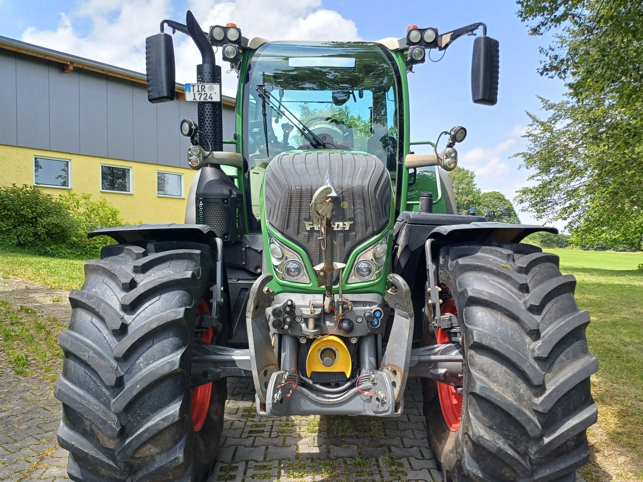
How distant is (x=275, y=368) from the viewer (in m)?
2.59

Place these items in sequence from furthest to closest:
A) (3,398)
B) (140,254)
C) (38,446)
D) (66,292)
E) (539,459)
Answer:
(66,292)
(3,398)
(38,446)
(140,254)
(539,459)

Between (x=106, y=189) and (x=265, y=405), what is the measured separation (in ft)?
55.4

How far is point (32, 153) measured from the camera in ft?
52.1

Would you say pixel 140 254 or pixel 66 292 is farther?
pixel 66 292

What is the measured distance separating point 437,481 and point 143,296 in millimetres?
1870

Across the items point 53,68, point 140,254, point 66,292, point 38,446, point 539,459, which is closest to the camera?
point 539,459

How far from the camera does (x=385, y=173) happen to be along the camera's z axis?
2983 mm

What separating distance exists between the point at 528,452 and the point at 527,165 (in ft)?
70.1

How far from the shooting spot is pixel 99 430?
2264 mm

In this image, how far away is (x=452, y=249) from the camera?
2.81 metres

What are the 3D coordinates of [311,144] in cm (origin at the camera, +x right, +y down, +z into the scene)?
(-7, -68, 375)

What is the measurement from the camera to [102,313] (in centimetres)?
239

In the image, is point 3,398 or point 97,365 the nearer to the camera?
point 97,365

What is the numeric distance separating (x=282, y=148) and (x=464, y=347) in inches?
81.9

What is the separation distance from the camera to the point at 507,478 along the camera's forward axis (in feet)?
7.63

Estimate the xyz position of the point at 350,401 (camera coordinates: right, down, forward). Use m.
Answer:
(0.14, 0.75, 2.45)

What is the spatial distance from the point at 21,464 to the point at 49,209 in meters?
13.4

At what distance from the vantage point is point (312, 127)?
151 inches

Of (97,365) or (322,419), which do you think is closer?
(97,365)

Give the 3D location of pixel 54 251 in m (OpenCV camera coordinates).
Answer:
(-7.37, 0.30, 14.68)

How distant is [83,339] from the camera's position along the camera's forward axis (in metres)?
2.36

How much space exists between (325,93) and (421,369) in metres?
2.24
